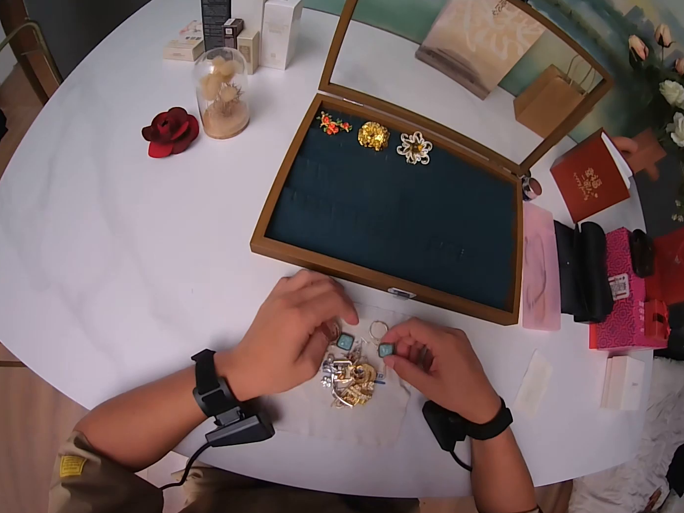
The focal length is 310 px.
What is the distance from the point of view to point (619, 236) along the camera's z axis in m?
0.382

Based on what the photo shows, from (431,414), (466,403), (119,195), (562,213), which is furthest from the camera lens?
(562,213)

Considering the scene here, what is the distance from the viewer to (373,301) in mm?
353

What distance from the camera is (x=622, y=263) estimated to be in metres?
0.367

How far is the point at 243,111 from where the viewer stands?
0.372 m

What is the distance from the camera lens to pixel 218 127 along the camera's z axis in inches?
14.28

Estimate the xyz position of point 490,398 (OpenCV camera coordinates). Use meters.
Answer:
(0.154, 0.148, 0.266)

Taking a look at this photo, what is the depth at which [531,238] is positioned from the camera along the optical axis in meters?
0.415

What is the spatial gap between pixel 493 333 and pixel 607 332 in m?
0.260

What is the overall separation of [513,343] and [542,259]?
14.4cm

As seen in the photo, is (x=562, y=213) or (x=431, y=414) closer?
(x=431, y=414)

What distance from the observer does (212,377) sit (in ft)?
0.803

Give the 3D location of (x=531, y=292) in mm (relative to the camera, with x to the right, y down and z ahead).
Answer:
(281, 51, 388)

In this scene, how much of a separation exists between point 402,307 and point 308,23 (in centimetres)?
51.4

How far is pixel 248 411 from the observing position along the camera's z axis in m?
0.258

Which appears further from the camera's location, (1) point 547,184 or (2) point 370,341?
(1) point 547,184

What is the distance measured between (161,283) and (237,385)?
15.5 cm

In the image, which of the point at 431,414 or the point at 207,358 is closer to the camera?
the point at 207,358

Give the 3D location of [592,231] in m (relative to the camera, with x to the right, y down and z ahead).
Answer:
(0.434, -0.055, 0.397)

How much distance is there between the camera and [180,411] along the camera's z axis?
0.220m

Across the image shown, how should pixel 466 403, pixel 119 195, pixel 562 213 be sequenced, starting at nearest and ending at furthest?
1. pixel 466 403
2. pixel 119 195
3. pixel 562 213

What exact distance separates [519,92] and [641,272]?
46.1cm

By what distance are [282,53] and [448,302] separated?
0.447 metres
